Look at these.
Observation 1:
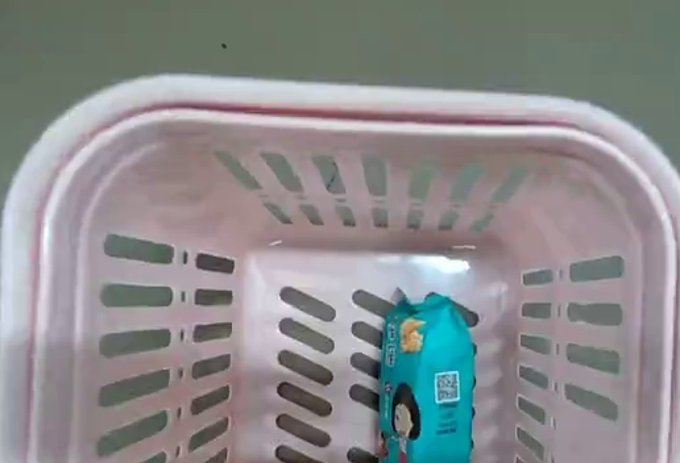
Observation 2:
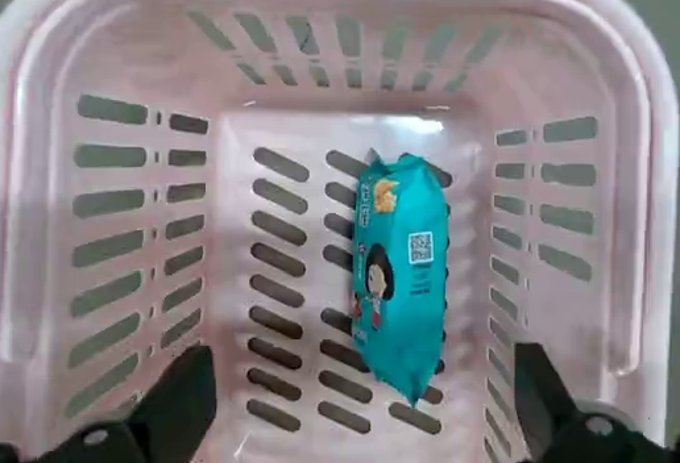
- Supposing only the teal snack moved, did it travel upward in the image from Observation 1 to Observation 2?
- yes
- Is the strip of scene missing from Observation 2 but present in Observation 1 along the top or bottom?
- top
